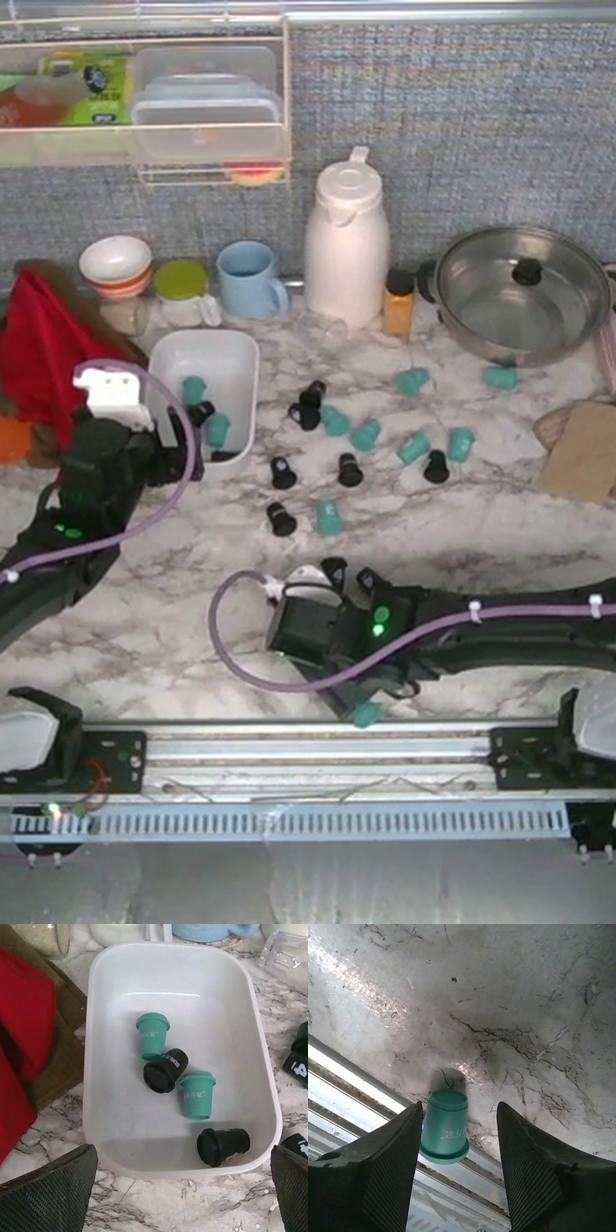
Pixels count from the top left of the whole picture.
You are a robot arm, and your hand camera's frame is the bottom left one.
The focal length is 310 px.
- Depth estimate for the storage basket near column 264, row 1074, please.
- 279 mm
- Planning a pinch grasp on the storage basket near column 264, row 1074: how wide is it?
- 161 mm
